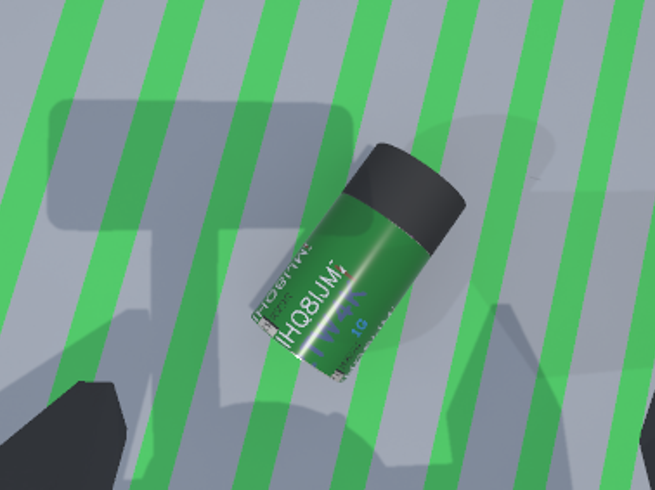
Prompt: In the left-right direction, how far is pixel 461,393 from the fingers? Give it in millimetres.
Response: right by 19 millimetres

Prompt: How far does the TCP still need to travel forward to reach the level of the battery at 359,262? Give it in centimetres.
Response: 4.3 centimetres

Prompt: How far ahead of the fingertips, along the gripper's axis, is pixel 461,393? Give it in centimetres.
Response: 4.6 centimetres

